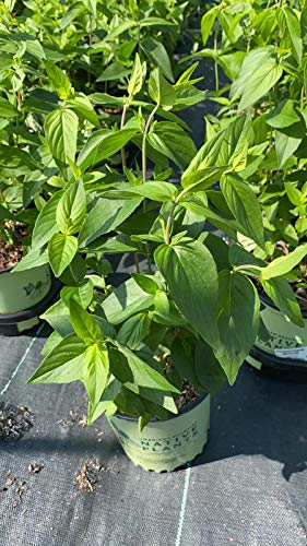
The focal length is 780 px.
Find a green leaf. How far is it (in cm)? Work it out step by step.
Position in the image: (236, 321)
Edge pixels: (233, 383), (238, 273)
Size in pixels = sqrt((238 - 233)^2 + (383 - 273)^2) = 110 px
True size: about 13.8 cm
Distance from the camera = focal length * true size / size in pixels = 780 * 13.8 / 110 = 97.9 cm
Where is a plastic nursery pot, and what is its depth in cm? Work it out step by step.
Position in the image: (165, 437)
Edge pixels: (122, 448), (209, 425)
Size in pixels = sqrt((209 - 122)^2 + (448 - 425)^2) = 90 px
True size: about 15.2 cm
Distance from the camera = focal length * true size / size in pixels = 780 * 15.2 / 90 = 131.7 cm
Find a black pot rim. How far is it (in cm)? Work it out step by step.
Position in the image: (169, 414)
Edge pixels: (111, 416), (208, 395)
Size in pixels = sqrt((208 - 111)^2 + (416 - 395)^2) = 99 px
True size: about 15.9 cm
Distance from the camera = focal length * true size / size in pixels = 780 * 15.9 / 99 = 125.3 cm
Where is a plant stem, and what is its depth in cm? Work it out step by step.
Position in the image: (144, 173)
Edge pixels: (149, 271), (153, 109)
Size in pixels = sqrt((153 - 149)^2 + (271 - 109)^2) = 162 px
True size: about 21.6 cm
Distance from the camera = focal length * true size / size in pixels = 780 * 21.6 / 162 = 104.0 cm
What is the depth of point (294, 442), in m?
1.49
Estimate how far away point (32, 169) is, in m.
1.36
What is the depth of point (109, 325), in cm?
100.8
